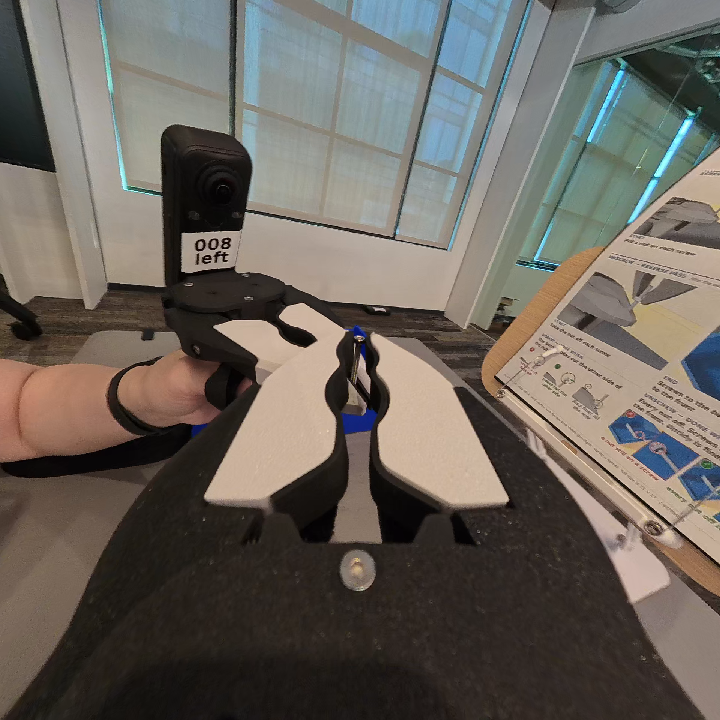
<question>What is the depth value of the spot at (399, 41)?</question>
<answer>Depth: 2.372 m.</answer>
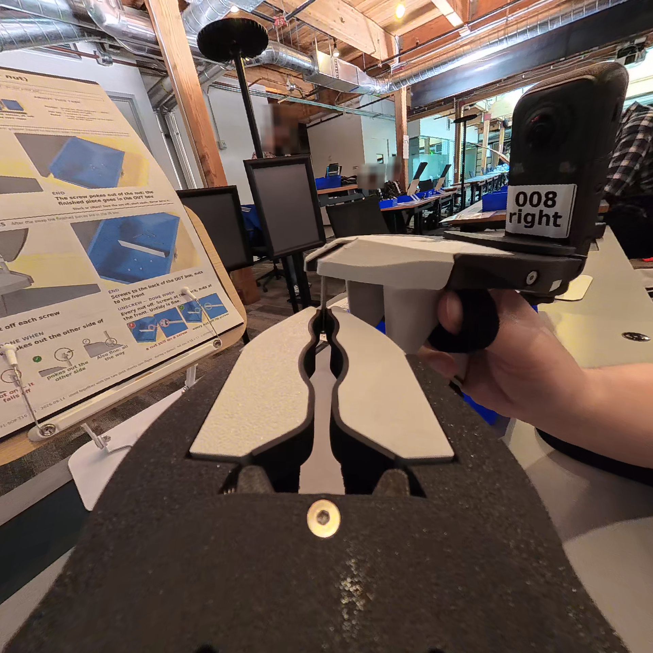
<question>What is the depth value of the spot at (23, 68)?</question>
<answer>Depth: 2.515 m.</answer>
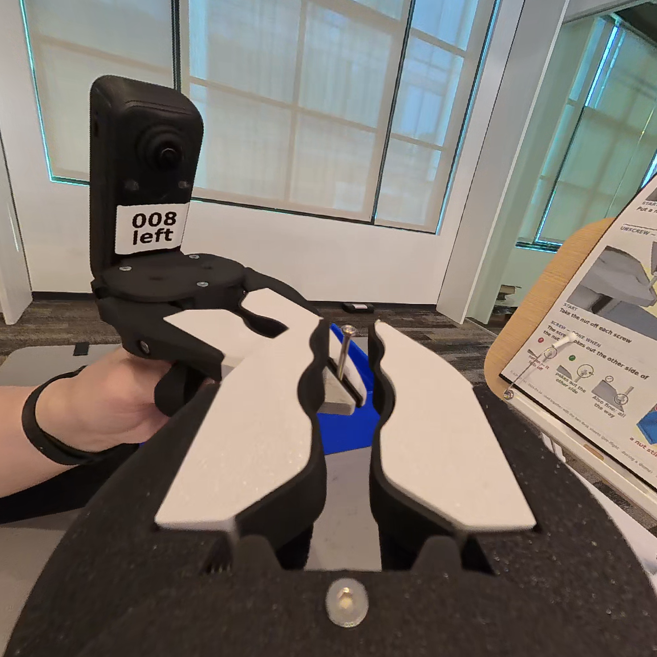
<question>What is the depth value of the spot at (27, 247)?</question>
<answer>Depth: 2.404 m.</answer>
